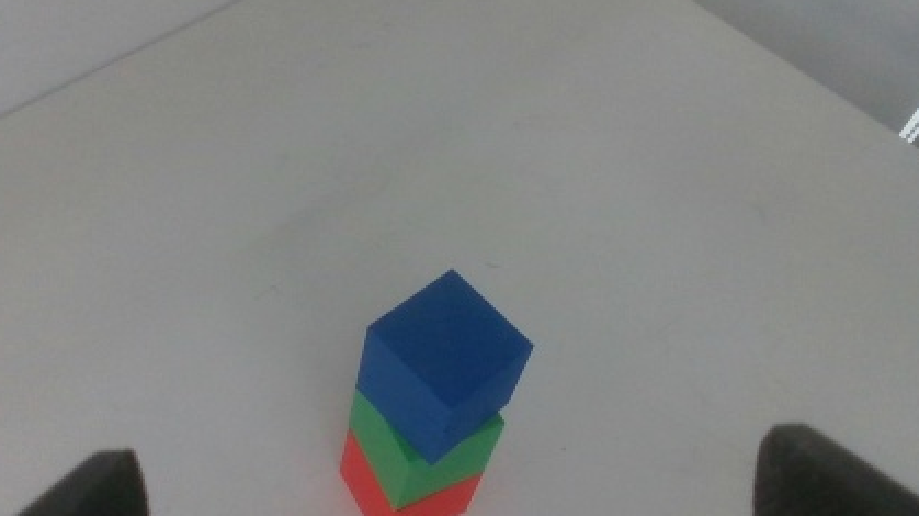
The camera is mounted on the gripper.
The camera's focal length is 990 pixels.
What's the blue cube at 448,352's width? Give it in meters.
My estimate is 0.066 m.
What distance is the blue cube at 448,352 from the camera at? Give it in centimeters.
About 40.1 cm from the camera.
